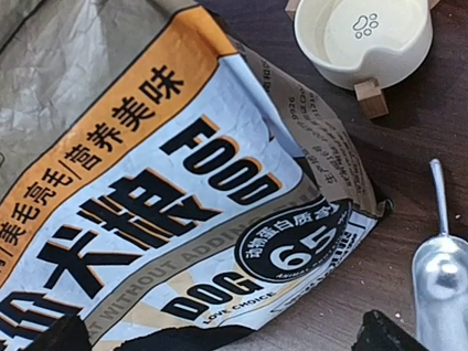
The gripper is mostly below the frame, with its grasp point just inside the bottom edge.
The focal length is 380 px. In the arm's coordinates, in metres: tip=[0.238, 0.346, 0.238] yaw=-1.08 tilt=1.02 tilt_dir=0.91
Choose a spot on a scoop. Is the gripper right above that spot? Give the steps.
Scoop: at (456, 320)
Going straight down, the gripper lands at: (378, 310)
Gap right in the picture ≈ 0.062 m
Gap up in the picture ≈ -0.017 m
Picture right, in the arm's axes = (cos(yaw), sin(yaw)) = (cos(-1.08), sin(-1.08)) = (0.471, -0.882)
Picture up, in the arm's axes = (-sin(yaw), cos(yaw)) = (0.882, 0.471)
Move = gap right × picture right + gap up × picture up = 0.062 × (0.471, -0.882) + (-0.017) × (0.882, 0.471) = (0.014, -0.063) m
Target = tip + move = (0.238, 0.346) + (0.014, -0.063) = (0.252, 0.283) m
Distance to move = √(0.014² + (-0.063)²) = 0.065 m
Lined up (within 0.02 m)? 0.065 ≥ 0.02, so no
